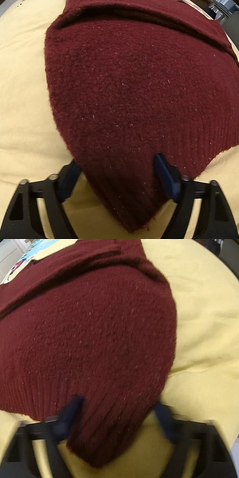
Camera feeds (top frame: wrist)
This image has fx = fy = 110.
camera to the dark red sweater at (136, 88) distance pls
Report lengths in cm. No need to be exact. 9 cm
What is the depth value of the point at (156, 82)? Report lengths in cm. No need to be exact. 9 cm
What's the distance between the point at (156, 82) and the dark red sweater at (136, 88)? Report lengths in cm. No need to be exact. 2 cm
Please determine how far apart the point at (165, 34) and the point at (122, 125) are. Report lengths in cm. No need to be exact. 13 cm
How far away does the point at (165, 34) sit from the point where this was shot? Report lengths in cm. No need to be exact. 10 cm
